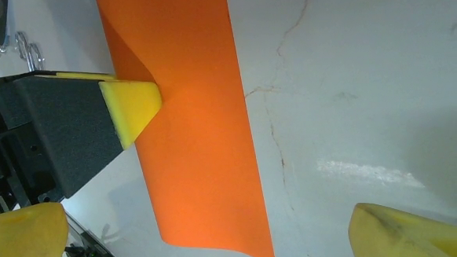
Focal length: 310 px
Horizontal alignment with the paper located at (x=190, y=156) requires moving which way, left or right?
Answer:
left
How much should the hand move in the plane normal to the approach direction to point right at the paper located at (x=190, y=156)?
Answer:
left 1.1cm; down 4.4cm
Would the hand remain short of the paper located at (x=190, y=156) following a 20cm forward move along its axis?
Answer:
no
